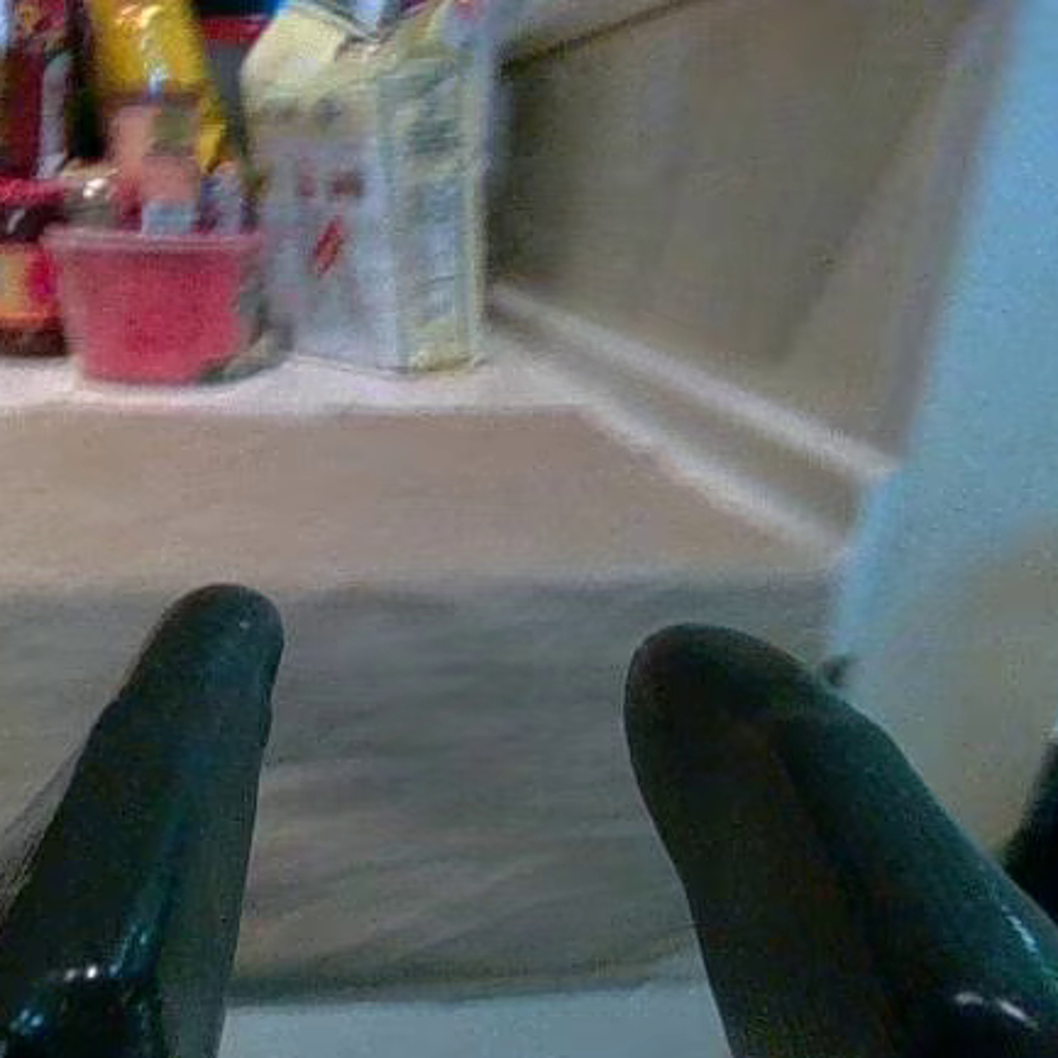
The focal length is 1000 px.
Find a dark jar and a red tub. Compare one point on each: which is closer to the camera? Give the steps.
Dark jar: pixel (15, 208), depth ≈ 60.8 cm
Red tub: pixel (157, 306), depth ≈ 54.3 cm
Comparison: 54.3 < 60.8
Closer to the camera: red tub
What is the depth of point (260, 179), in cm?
64.4
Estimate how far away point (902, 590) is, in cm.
34.5
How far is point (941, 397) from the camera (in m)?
0.317
